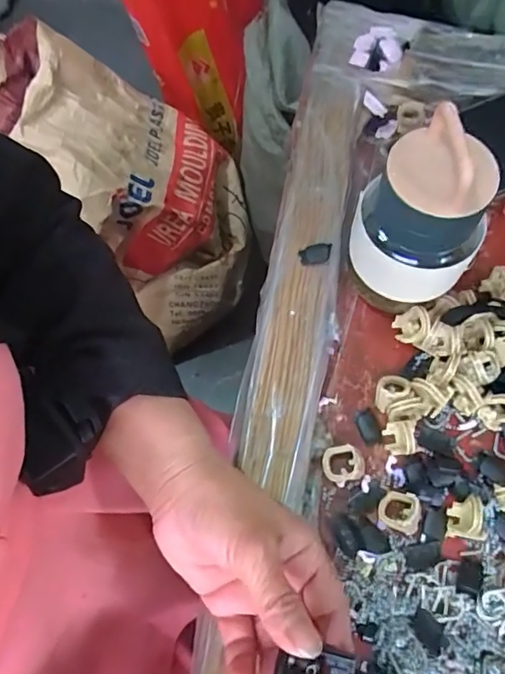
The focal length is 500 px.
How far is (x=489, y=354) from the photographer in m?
0.320

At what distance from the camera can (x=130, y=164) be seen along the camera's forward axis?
0.773 metres

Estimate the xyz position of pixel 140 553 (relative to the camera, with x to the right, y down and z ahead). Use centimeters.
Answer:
(-7.9, 15.7, 36.1)

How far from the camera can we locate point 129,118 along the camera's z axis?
794 mm

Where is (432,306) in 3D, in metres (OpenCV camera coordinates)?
(0.125, -0.021, 0.337)

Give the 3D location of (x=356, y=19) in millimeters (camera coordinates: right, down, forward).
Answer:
(94, -283, 454)

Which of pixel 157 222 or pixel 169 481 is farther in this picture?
pixel 157 222

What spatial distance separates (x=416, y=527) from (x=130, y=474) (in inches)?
6.71

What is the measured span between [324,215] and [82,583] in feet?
0.946

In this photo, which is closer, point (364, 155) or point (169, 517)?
point (169, 517)

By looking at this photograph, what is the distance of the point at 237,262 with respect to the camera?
94.5cm

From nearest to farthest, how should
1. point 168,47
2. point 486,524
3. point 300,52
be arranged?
point 486,524
point 300,52
point 168,47

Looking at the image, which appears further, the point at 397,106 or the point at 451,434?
the point at 397,106

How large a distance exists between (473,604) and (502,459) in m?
0.090

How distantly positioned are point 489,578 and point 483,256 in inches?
8.92

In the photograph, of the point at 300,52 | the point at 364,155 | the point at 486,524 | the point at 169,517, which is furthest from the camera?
the point at 300,52

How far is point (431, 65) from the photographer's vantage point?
15.66 inches

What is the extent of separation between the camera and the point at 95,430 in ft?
0.912

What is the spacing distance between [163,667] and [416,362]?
29.7cm

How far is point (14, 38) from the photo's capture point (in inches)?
32.10

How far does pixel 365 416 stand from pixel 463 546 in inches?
3.84

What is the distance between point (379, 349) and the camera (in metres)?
0.341

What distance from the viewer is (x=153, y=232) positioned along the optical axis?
826 millimetres
